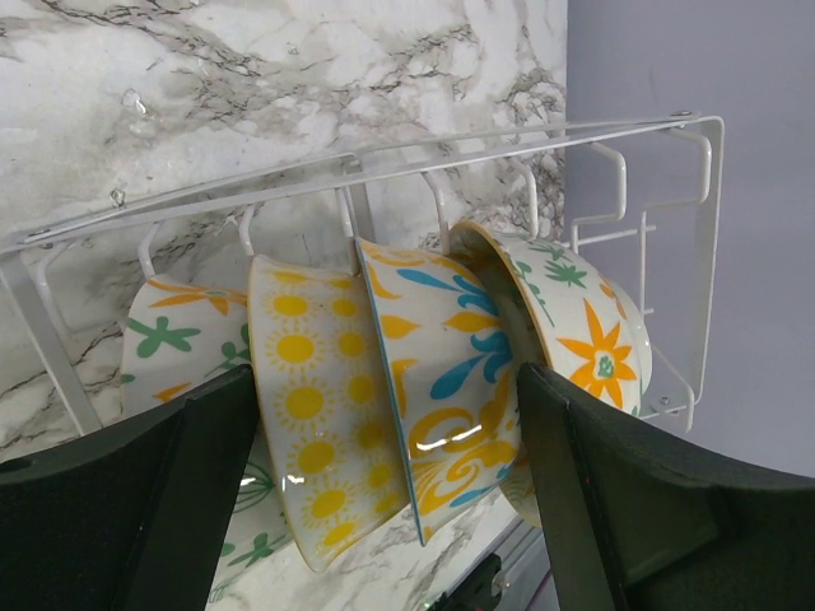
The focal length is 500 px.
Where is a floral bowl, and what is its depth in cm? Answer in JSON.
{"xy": [442, 337], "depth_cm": 15.1}
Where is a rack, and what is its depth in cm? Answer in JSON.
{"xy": [27, 285], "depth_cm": 20.9}
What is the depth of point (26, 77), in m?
0.20
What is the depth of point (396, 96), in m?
0.35
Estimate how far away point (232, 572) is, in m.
0.16
